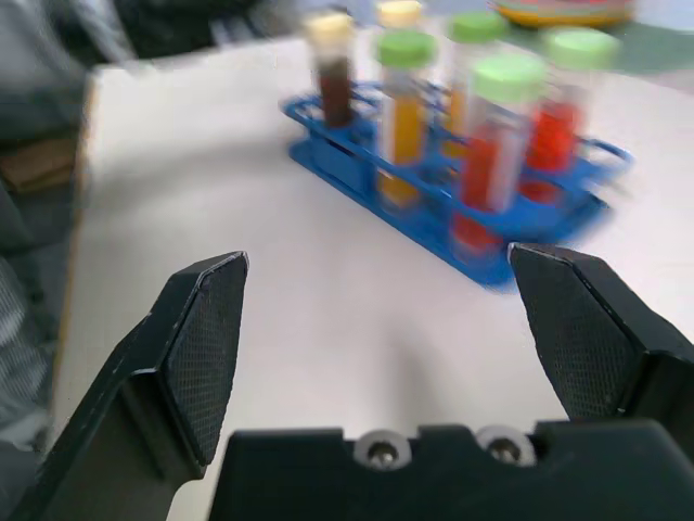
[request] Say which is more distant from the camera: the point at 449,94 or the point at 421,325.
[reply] the point at 449,94
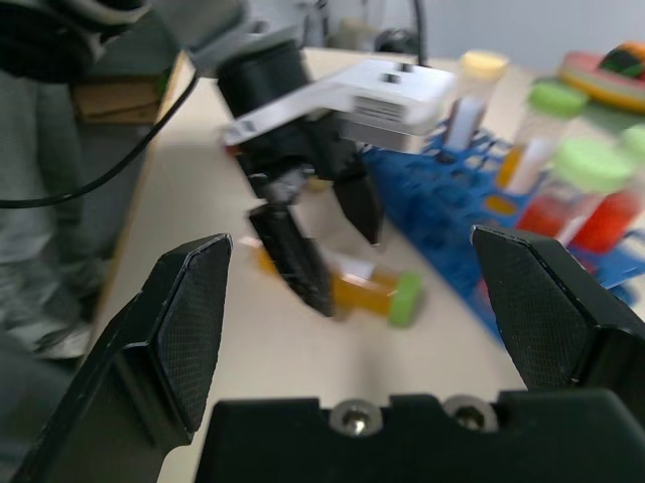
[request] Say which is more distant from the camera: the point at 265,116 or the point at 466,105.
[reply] the point at 466,105
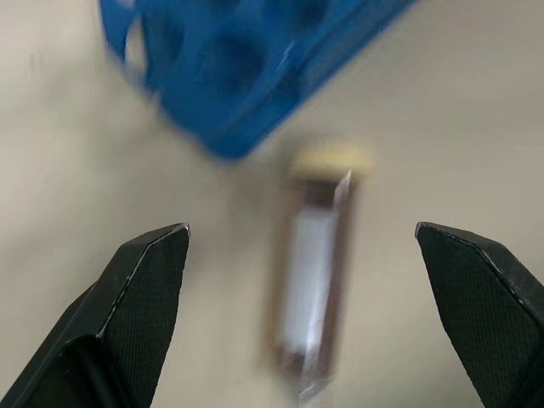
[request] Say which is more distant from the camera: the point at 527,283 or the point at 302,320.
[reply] the point at 302,320
